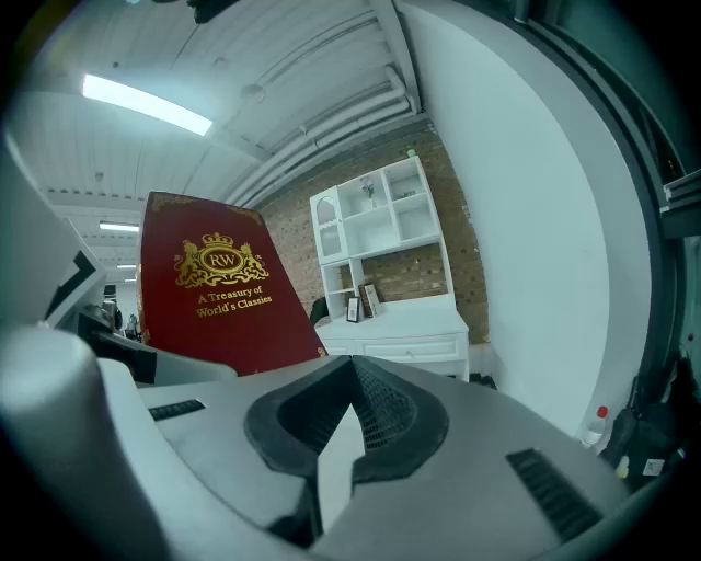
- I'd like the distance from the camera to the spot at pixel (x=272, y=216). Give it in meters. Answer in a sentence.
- The image puts the spot at pixel (x=272, y=216) at a depth of 2.18 m.
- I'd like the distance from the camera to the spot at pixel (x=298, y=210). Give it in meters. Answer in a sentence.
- The image puts the spot at pixel (x=298, y=210) at a depth of 1.96 m.
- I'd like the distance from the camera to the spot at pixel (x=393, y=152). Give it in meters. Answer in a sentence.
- The image puts the spot at pixel (x=393, y=152) at a depth of 1.41 m.
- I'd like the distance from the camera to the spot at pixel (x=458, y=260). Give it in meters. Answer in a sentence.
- The image puts the spot at pixel (x=458, y=260) at a depth of 1.25 m.
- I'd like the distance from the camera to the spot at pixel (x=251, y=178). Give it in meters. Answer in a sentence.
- The image puts the spot at pixel (x=251, y=178) at a depth of 1.78 m.
